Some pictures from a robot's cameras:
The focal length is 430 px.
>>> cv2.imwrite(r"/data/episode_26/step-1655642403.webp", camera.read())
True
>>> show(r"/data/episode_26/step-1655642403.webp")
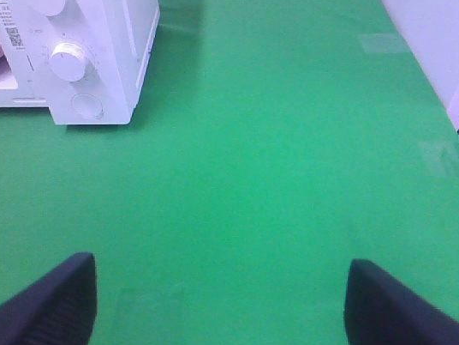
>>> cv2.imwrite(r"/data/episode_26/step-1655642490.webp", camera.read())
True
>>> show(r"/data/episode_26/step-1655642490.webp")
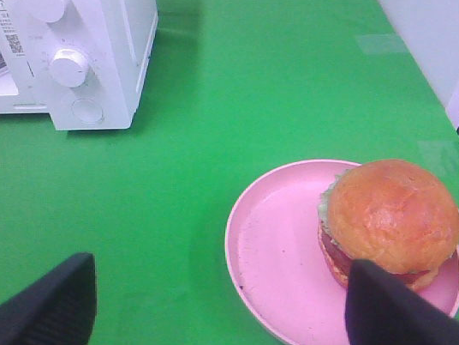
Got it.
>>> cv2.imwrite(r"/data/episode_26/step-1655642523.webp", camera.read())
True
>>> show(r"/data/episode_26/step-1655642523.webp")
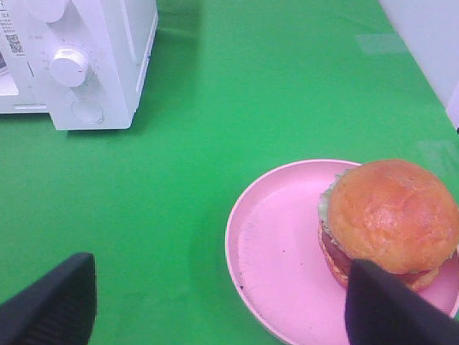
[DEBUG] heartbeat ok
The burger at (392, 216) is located 22 centimetres from the end effector's fingertips.
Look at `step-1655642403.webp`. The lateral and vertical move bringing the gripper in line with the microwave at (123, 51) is 11 centimetres to the left and 3 centimetres up.
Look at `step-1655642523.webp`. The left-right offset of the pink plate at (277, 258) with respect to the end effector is 5 centimetres to the right.
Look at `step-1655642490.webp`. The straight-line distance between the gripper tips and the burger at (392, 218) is 22 centimetres.
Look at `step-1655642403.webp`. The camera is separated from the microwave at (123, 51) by 48 centimetres.
